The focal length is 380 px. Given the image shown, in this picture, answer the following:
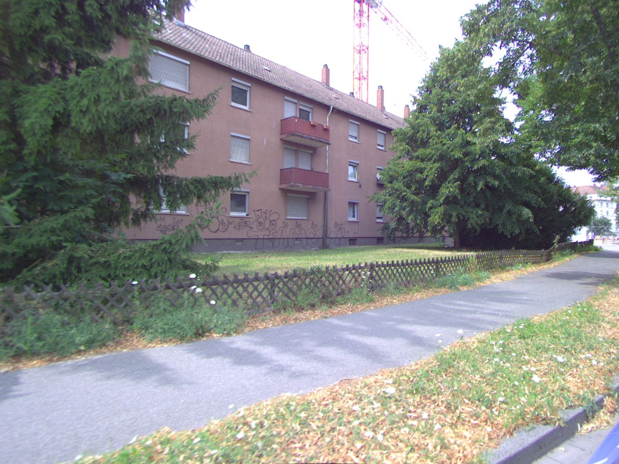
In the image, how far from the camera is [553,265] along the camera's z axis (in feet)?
48.3

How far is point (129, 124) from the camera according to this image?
21.1 ft

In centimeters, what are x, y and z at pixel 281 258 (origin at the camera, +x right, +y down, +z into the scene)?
(-108, 100, 1522)

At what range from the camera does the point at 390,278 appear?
316 inches

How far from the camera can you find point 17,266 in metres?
6.14

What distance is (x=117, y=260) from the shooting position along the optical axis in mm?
5995

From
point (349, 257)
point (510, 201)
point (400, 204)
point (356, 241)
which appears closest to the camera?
point (349, 257)

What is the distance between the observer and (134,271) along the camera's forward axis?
6.01 m

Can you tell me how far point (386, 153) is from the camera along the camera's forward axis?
3006 cm

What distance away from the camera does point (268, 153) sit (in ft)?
70.7

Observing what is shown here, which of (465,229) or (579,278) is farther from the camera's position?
(465,229)

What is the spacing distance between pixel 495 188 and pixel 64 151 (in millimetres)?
22680

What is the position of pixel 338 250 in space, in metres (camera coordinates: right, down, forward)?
(1.66, 0.99, 21.48)

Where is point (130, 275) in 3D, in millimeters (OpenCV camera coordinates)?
(-2706, 643, 5964)

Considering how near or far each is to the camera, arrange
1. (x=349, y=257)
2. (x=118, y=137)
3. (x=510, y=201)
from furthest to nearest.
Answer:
(x=510, y=201) > (x=349, y=257) > (x=118, y=137)

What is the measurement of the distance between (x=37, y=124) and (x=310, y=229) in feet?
62.5

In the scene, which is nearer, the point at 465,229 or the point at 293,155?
the point at 293,155

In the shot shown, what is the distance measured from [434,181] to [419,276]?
15457 millimetres

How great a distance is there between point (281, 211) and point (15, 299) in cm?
1814

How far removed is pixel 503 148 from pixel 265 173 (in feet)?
42.3

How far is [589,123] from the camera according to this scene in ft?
28.0

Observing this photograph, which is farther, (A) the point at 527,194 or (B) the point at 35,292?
(A) the point at 527,194

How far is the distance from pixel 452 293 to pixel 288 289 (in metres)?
3.57
